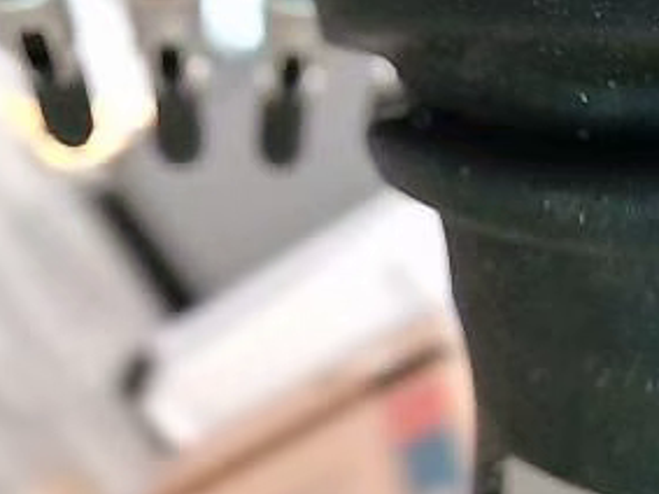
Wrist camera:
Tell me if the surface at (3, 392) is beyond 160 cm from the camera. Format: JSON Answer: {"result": false}
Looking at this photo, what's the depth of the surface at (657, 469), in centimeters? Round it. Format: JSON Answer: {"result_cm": 7}
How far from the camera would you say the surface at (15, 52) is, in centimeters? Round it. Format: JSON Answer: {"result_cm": 12}
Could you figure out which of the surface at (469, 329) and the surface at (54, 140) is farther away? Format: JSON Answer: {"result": "surface at (54, 140)"}
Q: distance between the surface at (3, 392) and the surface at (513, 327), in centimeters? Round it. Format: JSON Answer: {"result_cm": 98}
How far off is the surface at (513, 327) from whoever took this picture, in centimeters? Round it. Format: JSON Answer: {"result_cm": 8}
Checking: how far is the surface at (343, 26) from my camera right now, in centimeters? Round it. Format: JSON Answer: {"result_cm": 8}
